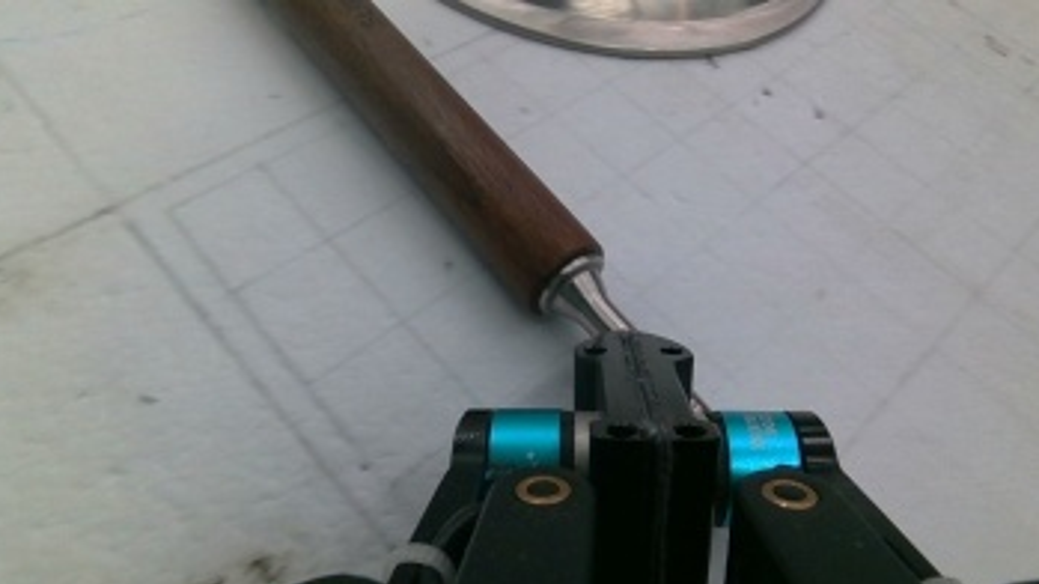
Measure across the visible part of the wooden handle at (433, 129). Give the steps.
Real size ≈ 1.7 cm
Endpoints: (400, 159), (465, 102)
Size in the image = sqrt((465 - 400)^2 + (159 - 102)^2) = 86 px
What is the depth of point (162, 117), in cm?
13.3
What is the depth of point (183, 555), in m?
0.09
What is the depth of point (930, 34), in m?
0.19
